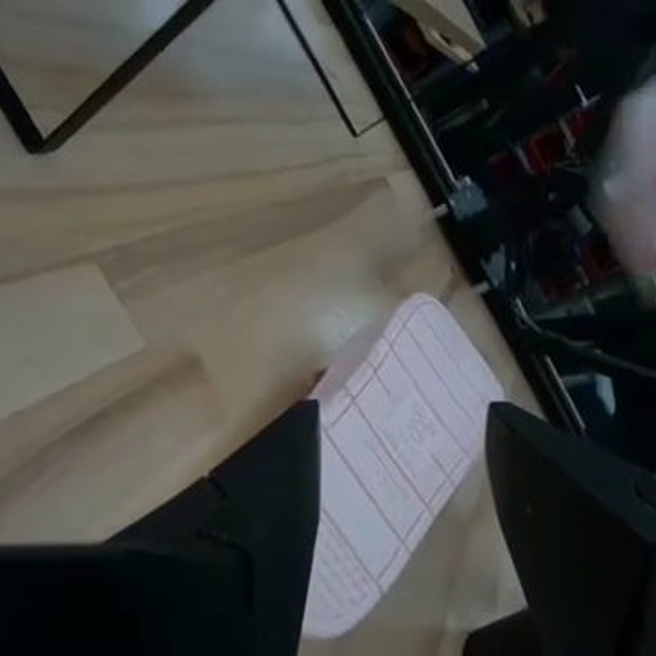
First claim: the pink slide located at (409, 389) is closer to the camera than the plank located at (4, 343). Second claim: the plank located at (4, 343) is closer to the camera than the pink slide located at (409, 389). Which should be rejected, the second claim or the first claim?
The first claim
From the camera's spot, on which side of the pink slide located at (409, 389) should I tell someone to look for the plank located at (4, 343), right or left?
Left
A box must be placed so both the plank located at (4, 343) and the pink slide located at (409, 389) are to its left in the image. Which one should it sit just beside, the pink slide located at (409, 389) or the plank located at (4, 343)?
The pink slide
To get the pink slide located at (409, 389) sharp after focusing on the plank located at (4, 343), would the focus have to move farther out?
Yes
